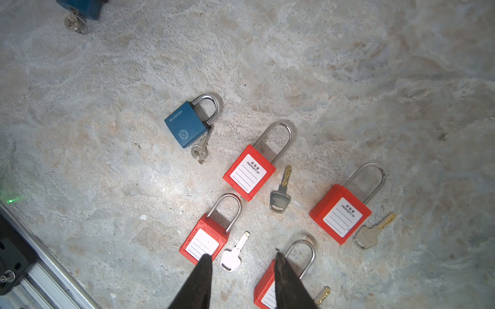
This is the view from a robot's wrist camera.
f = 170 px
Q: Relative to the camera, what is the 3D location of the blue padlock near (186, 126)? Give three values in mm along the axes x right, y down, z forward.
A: -58, -42, 193
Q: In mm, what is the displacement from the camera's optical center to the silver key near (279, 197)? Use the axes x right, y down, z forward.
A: 47, 34, 202
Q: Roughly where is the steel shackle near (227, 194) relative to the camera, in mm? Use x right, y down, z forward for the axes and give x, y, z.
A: -12, 30, 197
